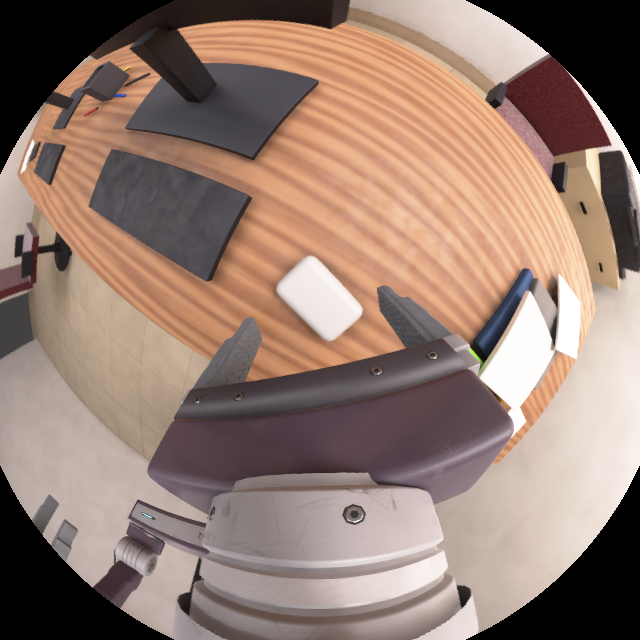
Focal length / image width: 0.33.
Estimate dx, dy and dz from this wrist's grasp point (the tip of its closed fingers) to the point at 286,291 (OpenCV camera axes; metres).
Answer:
(-0.051, -0.041, 0.150)

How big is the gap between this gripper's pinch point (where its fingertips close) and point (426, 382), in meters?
0.137

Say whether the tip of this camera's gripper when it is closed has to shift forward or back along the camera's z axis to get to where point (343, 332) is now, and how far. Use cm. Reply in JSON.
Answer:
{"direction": "forward", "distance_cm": 20.8}

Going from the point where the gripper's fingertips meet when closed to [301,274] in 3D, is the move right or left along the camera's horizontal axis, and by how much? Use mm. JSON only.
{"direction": "left", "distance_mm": 26}

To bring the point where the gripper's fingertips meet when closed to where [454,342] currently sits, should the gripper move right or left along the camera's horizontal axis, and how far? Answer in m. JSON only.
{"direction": "right", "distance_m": 0.062}

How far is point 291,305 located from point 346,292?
0.093m

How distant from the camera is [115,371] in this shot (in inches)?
51.36

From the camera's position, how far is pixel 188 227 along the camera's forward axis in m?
0.308

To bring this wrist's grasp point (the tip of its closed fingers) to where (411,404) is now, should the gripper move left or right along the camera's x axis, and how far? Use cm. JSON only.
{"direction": "right", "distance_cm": 2.7}

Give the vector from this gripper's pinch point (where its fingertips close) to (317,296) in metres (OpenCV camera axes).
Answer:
(-0.001, -0.032, 0.153)

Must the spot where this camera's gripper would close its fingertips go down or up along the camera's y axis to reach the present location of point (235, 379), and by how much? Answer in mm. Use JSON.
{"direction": "down", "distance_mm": 44}

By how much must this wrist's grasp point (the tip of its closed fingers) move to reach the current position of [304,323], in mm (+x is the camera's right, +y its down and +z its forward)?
(-26, 12, 202)

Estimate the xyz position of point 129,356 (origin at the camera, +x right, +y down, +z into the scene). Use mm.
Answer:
(-1595, 306, 1248)

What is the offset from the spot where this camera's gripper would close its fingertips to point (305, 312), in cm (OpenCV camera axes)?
(-2.1, -0.7, 16.1)

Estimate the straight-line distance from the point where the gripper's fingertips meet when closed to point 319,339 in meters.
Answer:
0.216

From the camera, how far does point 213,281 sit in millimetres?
361

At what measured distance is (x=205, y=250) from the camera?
12.69 inches

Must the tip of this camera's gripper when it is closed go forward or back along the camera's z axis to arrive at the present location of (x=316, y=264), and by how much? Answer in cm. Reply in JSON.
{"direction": "forward", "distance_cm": 14.0}

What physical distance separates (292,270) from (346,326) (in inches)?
5.09

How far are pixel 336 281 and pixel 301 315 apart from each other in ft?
0.264
